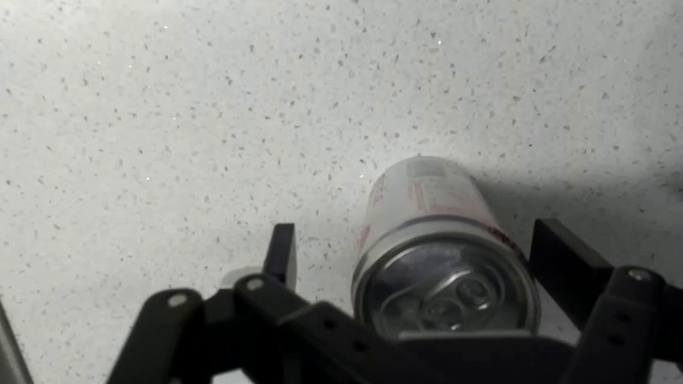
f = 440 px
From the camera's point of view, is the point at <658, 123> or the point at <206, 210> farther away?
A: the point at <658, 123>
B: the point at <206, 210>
B
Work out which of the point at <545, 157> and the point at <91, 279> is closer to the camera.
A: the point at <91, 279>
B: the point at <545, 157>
B
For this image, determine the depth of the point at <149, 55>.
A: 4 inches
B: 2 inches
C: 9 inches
C
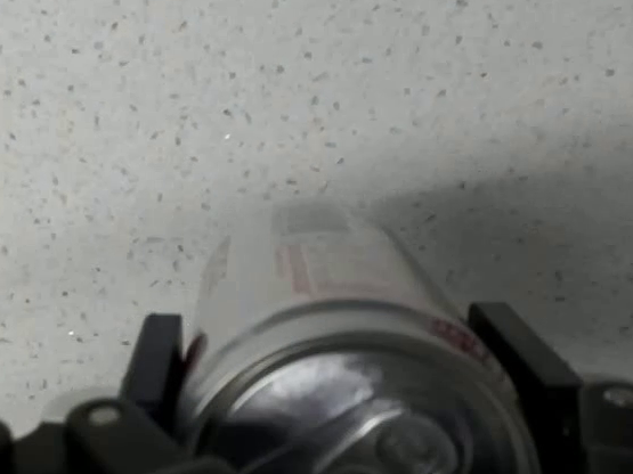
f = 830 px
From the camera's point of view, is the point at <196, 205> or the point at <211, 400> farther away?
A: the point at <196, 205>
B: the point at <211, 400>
A
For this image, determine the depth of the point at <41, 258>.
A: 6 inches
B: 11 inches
B
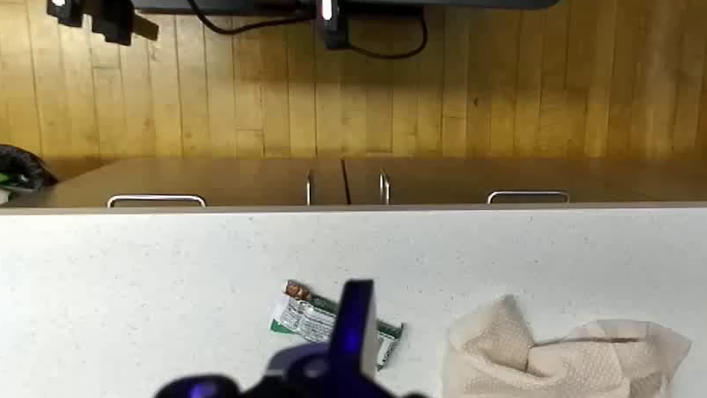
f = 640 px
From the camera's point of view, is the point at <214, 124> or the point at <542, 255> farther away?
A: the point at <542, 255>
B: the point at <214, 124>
B
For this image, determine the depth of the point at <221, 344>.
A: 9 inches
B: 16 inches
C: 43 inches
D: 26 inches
D
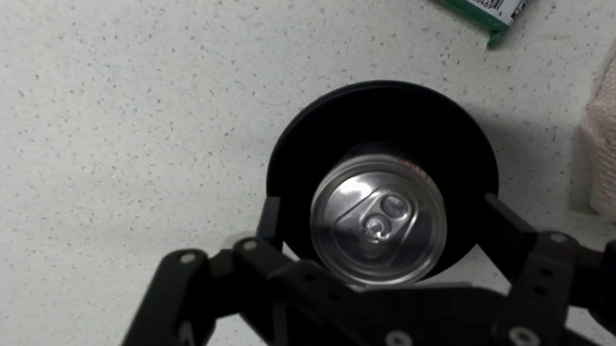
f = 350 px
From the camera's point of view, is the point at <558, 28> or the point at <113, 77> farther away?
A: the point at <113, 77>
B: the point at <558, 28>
A
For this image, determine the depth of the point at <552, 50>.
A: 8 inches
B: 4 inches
A
